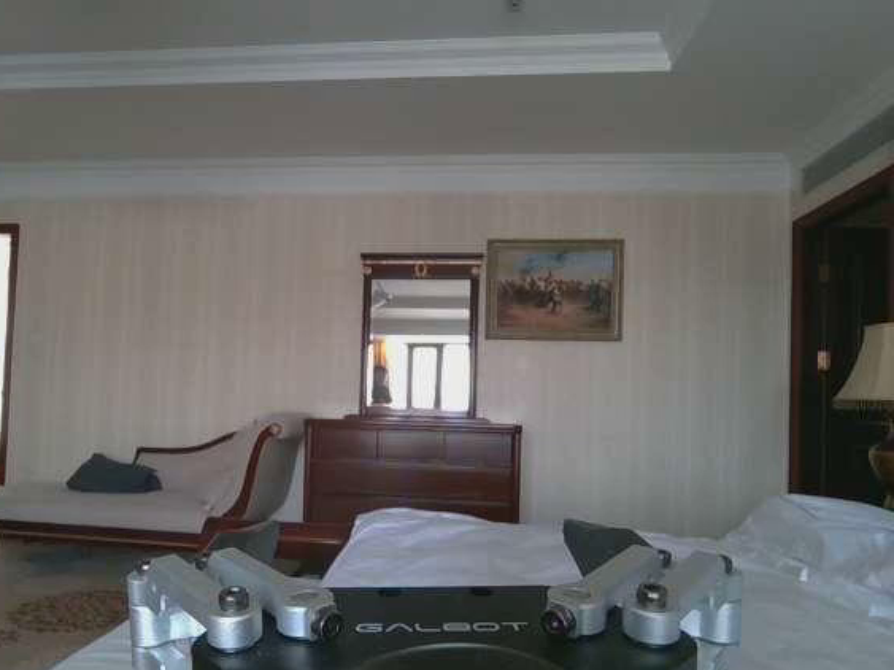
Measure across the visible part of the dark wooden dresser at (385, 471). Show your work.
Physical size ≈ 108.6 cm
Endpoints: (305, 471), (518, 471)
Size in the image = 518 − 305 = 213 px
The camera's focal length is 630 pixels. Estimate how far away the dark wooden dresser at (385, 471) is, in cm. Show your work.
Depth = focal length × physical size ÷ size in the image = 630 × 108.6 ÷ 213 = 321.2 cm
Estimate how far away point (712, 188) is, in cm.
349.1
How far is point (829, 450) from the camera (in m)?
3.14
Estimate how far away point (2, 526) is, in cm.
315.6
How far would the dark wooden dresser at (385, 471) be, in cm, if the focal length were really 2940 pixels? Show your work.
Depth = focal length × physical size ÷ size in the image = 2940 × 108.6 ÷ 213 = 1499.0 cm
